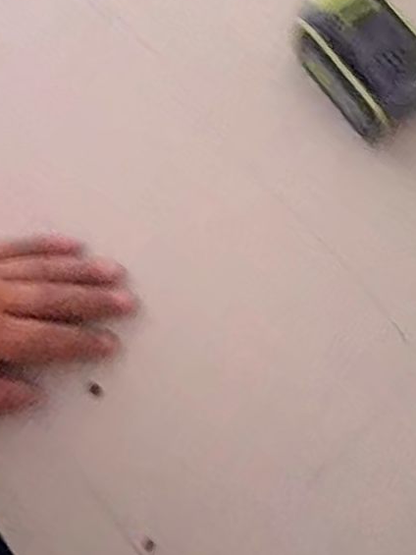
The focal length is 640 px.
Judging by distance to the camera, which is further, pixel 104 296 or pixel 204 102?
pixel 204 102

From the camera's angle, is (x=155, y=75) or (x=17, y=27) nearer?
(x=17, y=27)

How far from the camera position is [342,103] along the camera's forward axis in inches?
19.17

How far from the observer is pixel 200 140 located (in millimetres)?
756

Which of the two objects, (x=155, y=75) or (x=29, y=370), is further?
(x=155, y=75)

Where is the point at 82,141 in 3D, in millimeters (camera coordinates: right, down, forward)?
(-139, -153, 725)

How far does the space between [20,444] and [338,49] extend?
36.2cm

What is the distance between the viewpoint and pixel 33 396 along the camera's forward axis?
0.472 meters

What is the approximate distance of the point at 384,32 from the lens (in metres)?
0.454

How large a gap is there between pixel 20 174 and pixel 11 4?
6.98 inches

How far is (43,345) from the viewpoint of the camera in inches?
18.20

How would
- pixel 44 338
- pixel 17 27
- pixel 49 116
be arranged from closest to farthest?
pixel 44 338, pixel 17 27, pixel 49 116

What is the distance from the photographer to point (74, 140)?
2.362ft

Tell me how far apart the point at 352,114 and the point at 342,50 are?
0.052m

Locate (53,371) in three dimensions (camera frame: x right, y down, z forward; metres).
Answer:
(-0.105, 0.063, 0.472)

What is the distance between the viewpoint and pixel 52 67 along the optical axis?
2.191ft

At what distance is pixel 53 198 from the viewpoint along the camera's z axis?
0.734 meters

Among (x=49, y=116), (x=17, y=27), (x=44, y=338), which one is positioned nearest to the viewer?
(x=44, y=338)

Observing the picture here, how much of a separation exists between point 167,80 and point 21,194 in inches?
8.01

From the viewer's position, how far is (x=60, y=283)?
46.5 cm

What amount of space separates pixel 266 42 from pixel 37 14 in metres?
0.249

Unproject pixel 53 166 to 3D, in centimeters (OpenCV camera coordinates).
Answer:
(-16.9, -12.4, 72.3)

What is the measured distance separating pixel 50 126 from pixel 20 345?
0.323 meters
